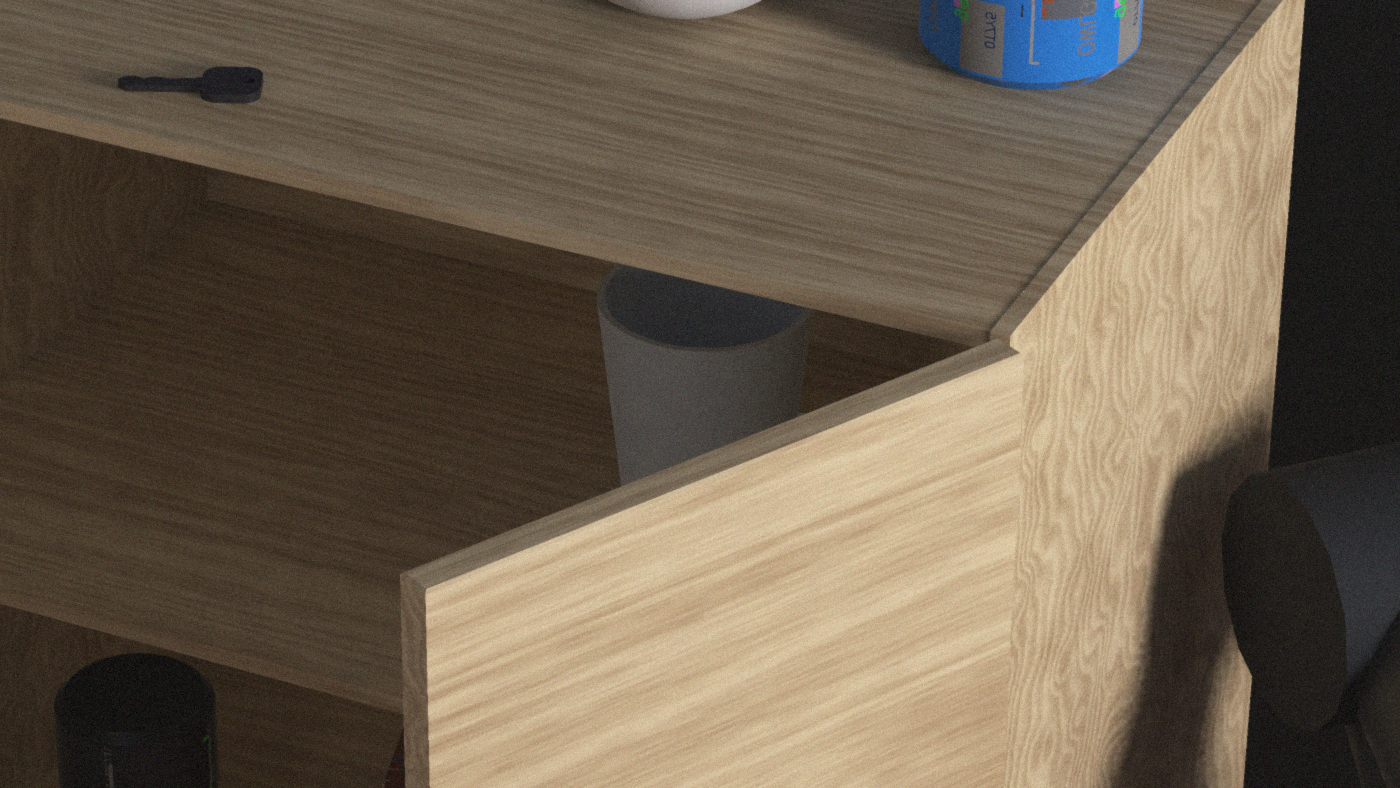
In the actual world, the key at (x=208, y=85) is how far from pixel (x=899, y=705) (m)?
Answer:
0.35
Distance, pixel (x=232, y=422) to pixel (x=911, y=647) (m)?
Answer:
0.44
What depth does the camera see the key at (x=208, y=85) at (m)?
Answer:
1.87
Pixel (x=165, y=172) — depth (m)?
Answer:
2.21
Tell me the distance from the viewpoint to pixel (x=911, y=647). Use m.
Answer:
1.74
Please tell me the depth of pixel (x=899, y=705) as seen from the camera. Use m.
Answer:
1.75
Please determine how far apart pixel (x=165, y=172) and pixel (x=1284, y=401) are. Use m.
Answer:
0.52
